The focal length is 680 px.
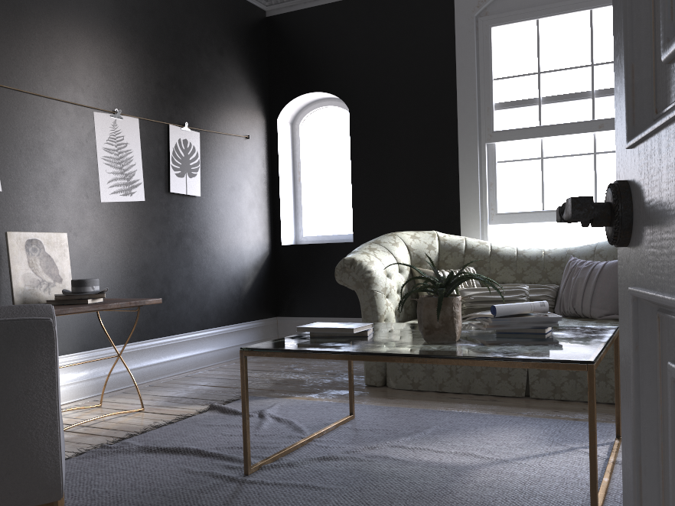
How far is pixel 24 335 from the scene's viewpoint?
193cm

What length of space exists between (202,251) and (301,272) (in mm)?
1273

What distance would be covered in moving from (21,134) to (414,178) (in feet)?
11.2

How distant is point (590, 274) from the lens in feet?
15.7

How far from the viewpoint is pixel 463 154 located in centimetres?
608

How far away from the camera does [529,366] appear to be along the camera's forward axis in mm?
2382

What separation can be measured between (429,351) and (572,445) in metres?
1.08

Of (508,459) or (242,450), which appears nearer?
(508,459)

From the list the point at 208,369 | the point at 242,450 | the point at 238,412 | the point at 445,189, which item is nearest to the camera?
the point at 242,450

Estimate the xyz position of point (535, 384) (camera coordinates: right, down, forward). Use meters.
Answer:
(1.26, 0.84, 4.29)

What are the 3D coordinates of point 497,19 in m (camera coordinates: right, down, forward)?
(1.39, -2.03, 5.97)

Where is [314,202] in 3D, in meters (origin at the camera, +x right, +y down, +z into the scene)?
(-0.25, -0.54, 7.31)

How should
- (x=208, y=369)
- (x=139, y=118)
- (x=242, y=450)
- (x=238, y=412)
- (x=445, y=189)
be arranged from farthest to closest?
(x=445, y=189), (x=208, y=369), (x=139, y=118), (x=238, y=412), (x=242, y=450)

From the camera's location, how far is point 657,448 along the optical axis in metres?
0.74

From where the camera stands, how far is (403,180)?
21.3 ft

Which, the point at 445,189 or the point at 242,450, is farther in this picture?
the point at 445,189

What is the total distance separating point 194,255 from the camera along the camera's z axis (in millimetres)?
5960

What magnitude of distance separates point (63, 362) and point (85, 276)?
0.63 m

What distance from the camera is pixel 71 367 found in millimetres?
4681

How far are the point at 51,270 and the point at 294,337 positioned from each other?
1874mm

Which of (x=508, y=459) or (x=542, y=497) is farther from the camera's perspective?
(x=508, y=459)

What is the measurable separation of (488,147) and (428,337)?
3550 millimetres

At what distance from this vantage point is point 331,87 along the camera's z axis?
682 cm
